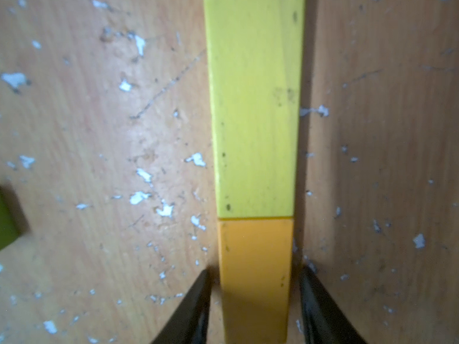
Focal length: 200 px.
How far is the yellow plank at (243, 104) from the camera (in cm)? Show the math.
Physical size ≈ 2.8 cm
Edges: (210, 104), (298, 104)
Size in pixels = 298 − 210 = 88 px
Depth = focal length × physical size ÷ size in pixels = 200 × 2.8 ÷ 88 = 6.4 cm
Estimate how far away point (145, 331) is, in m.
0.103
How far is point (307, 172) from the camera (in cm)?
8.3
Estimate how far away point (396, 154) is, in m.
0.083
